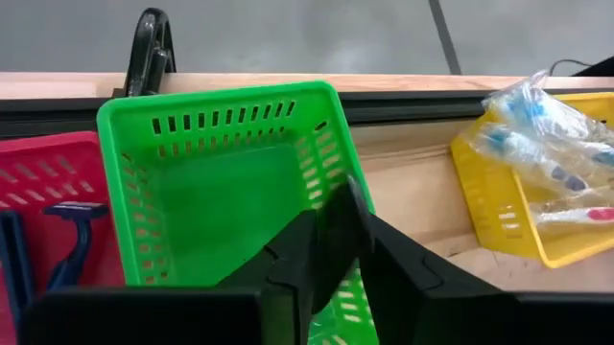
For someone facing the lens head-on, which arm, right or left, could reach the red bin located at (48,201) without crossing their body?
[a] right [b] left
a
Dragging the red bin located at (48,201) to the right in the image: toward the centre or away from the centre?
[a] away from the centre [b] toward the centre
b
